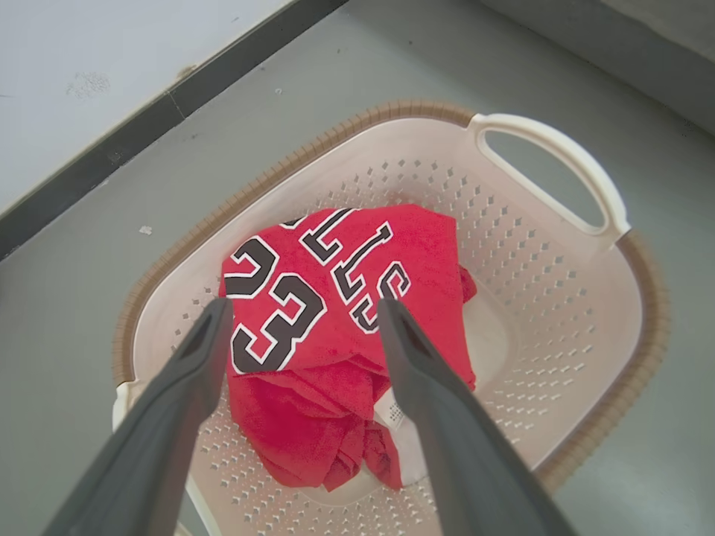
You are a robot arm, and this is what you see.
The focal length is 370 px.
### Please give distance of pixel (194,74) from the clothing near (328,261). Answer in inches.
approx 14.2 inches

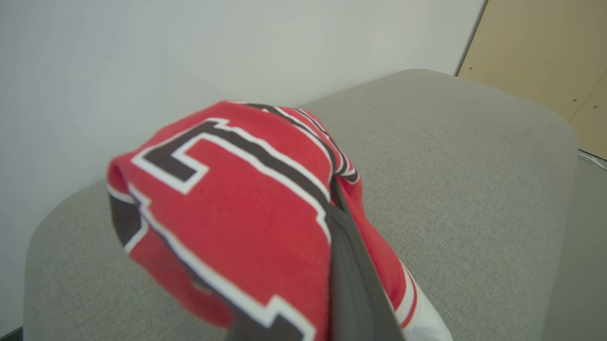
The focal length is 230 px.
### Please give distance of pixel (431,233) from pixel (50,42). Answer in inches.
approx 18.2 inches

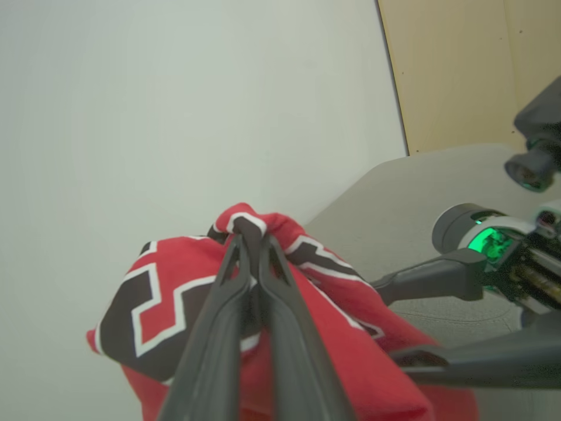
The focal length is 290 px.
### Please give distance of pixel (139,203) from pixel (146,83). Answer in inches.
approx 9.8 inches

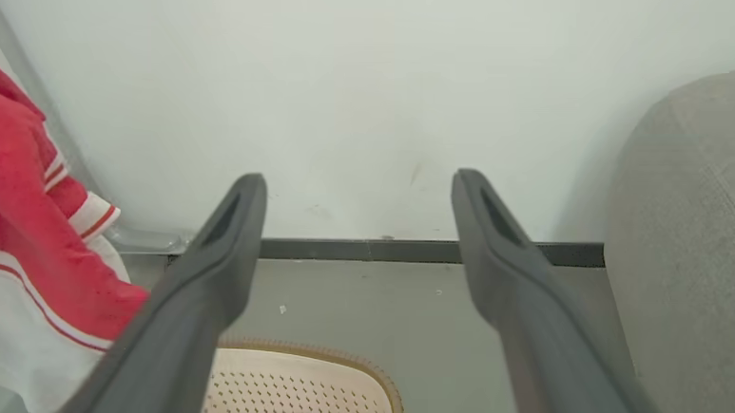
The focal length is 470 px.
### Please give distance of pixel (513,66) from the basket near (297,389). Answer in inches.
approx 17.4 inches

